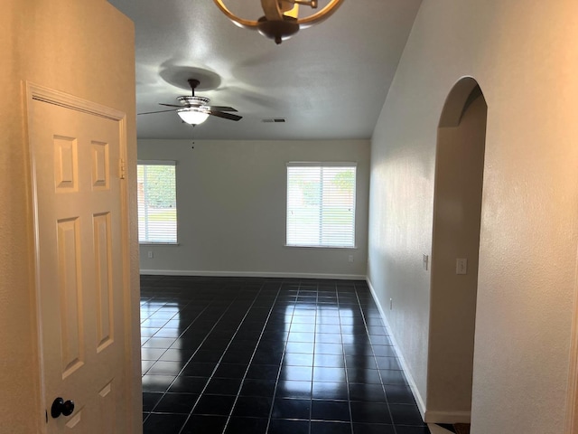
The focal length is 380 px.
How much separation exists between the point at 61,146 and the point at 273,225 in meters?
5.78

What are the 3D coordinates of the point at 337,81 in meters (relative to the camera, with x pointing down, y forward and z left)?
(-1.60, 4.55, -0.57)

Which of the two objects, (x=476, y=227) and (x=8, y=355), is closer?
(x=8, y=355)

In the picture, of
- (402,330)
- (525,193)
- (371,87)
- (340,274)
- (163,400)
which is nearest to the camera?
(525,193)

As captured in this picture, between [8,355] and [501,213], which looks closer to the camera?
[8,355]

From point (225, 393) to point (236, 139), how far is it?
484 cm

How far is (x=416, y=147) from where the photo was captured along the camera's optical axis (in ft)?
10.4

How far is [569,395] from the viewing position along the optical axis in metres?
1.12

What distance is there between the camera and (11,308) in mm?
1193

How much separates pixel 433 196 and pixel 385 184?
243 cm

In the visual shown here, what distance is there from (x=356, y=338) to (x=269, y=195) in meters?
3.48

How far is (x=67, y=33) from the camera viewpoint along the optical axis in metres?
1.45

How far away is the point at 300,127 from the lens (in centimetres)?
634

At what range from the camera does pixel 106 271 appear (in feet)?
5.63

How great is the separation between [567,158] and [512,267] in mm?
511

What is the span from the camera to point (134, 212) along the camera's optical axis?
76.2 inches

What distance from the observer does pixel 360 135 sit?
6625 mm

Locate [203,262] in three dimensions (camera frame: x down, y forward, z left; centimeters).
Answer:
(87, 732, 163)

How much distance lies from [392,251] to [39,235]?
3.70 m

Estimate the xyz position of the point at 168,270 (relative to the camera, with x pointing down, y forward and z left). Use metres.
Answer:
(1.04, 7.39, 2.32)

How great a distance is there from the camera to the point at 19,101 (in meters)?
1.21

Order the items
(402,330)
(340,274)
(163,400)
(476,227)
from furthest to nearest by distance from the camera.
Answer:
(340,274)
(402,330)
(163,400)
(476,227)

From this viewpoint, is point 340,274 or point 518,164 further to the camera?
point 340,274
